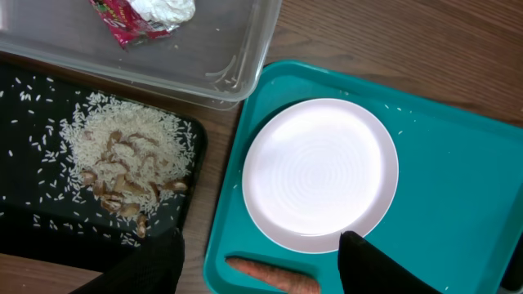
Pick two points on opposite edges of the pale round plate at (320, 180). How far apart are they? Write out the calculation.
True span: about 18.6 cm
Edge pixels: (249, 211), (390, 138)
Span in the image = sqrt((390 - 249)^2 + (211 - 138)^2) = 159 px
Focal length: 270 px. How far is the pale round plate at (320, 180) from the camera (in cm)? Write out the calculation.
Distance = focal length * true span / span in the image = 270 * 18.6 / 159 = 31.6 cm
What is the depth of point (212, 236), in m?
0.315
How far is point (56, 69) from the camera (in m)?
0.273
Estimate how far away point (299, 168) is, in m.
0.315
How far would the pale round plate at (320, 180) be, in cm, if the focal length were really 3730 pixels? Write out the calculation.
Distance = focal length * true span / span in the image = 3730 * 18.6 / 159 = 436.3 cm
